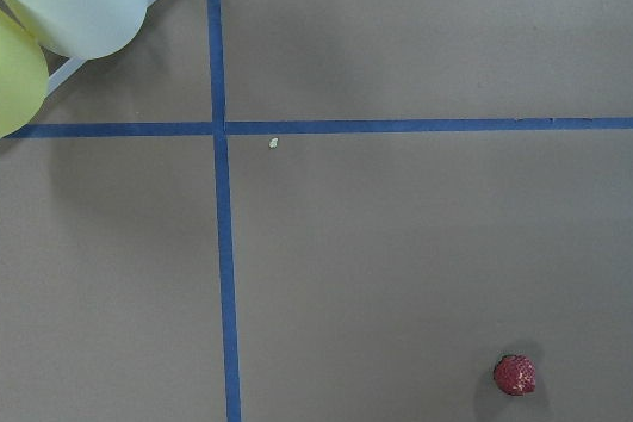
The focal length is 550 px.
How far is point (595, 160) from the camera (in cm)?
46.1
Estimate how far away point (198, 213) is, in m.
0.404
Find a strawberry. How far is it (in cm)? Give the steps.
Position in the image: (515, 371)
Edge pixels: (494, 375), (534, 375)
Span in the image = 534 - 494 = 40 px
Physical span: about 2.9 cm
Depth = focal length * physical span / span in the image = 550 * 2.9 / 40 = 39.9 cm
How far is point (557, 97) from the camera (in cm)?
45.9
